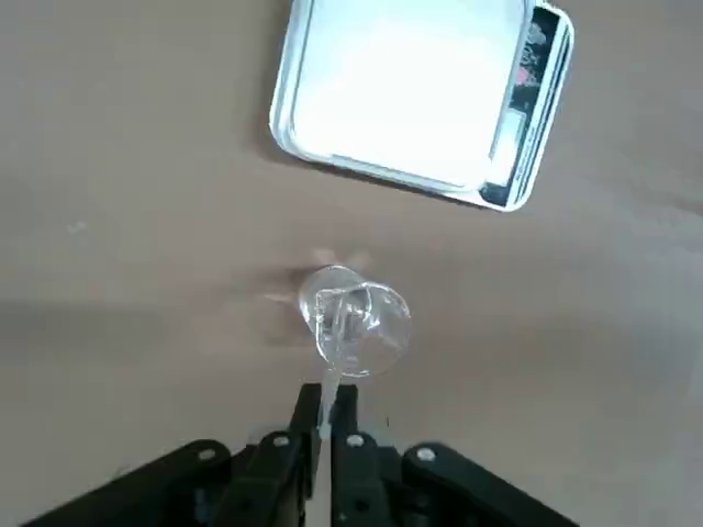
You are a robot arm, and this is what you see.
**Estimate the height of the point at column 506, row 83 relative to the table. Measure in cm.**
Relative to the table, the height of the point at column 506, row 83 is 3.4 cm.

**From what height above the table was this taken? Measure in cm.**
The camera is 29.2 cm above the table.

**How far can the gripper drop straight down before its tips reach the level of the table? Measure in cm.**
To bring its tips level with the table, the hand must descend 15.7 cm.

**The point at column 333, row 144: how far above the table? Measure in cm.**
Measured up from the table, the point at column 333, row 144 is at 3.4 cm.

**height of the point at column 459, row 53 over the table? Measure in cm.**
Relative to the table, the height of the point at column 459, row 53 is 3.4 cm.

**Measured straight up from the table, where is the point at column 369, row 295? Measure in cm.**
Relative to the table, the height of the point at column 369, row 295 is 4.6 cm.

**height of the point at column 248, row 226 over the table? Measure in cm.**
Relative to the table, the height of the point at column 248, row 226 is 0.0 cm.

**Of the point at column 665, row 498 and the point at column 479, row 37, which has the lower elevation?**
The one that's lower is the point at column 665, row 498.

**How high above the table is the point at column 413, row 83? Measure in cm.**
Measured up from the table, the point at column 413, row 83 is at 3.4 cm.

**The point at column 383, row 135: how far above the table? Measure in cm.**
Relative to the table, the height of the point at column 383, row 135 is 3.4 cm.

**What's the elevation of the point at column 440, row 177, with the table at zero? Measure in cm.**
Measured up from the table, the point at column 440, row 177 is at 3.4 cm.

